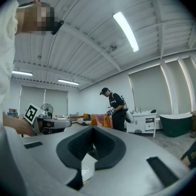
Pixel (56,95) sits 3.75 m from the camera.
Between pixel (123,61) and pixel (66,73), the nearer to the camera turns out to be pixel (123,61).
Measured from the camera, pixel (63,116) is 3.98 m away.
In camera coordinates, pixel (92,69) has a depth of 2.62 m.
In camera coordinates, pixel (126,59) has a depth of 2.05 m.
The z-distance from the camera to pixel (79,65) is 2.22 m.
